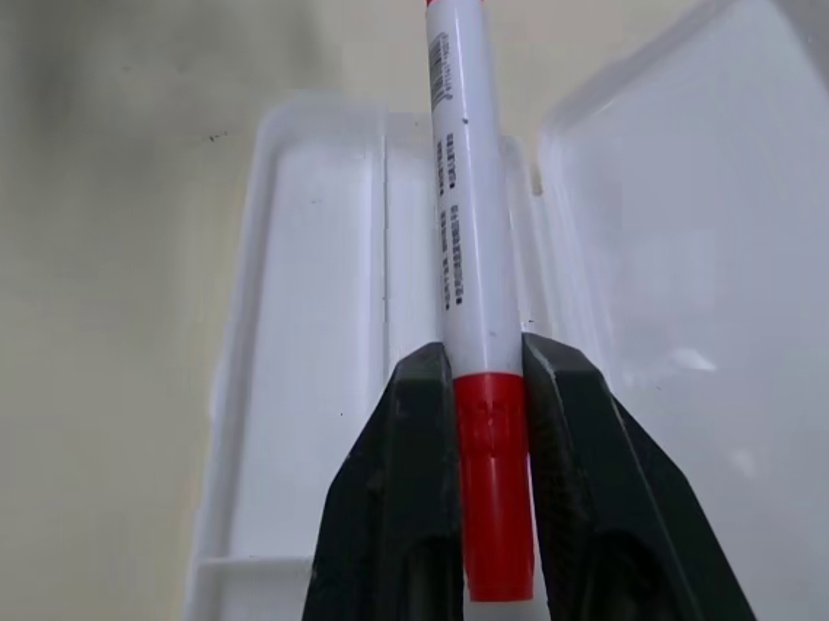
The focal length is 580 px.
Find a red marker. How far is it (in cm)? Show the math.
Location: (480, 287)
Endpoints: (443, 289), (514, 283)
Size in the image = √((514 - 443)² + (289 - 283)²) = 71 px
True size ≈ 1.2 cm
Depth = focal length · true size / size in the image = 580 · 1.2 / 71 = 9.8 cm
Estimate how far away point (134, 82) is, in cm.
19.0
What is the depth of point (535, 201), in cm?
20.1
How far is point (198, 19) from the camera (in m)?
0.211
